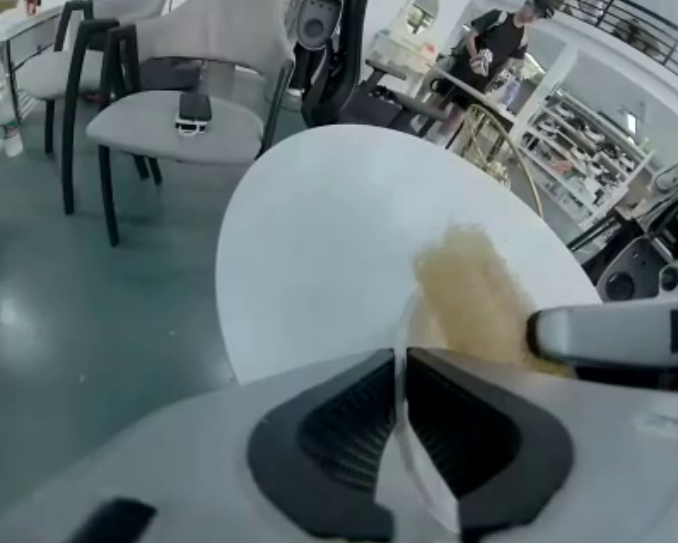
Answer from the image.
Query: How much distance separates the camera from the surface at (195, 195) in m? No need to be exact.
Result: Roughly 1.02 m.
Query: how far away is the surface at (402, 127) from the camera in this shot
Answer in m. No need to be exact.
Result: Roughly 0.89 m.
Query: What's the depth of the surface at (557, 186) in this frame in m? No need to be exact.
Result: Roughly 3.30 m.
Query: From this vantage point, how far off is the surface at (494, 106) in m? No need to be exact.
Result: Roughly 1.01 m.
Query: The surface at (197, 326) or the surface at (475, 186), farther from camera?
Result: The surface at (197, 326).
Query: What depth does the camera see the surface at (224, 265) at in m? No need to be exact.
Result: Roughly 0.16 m.
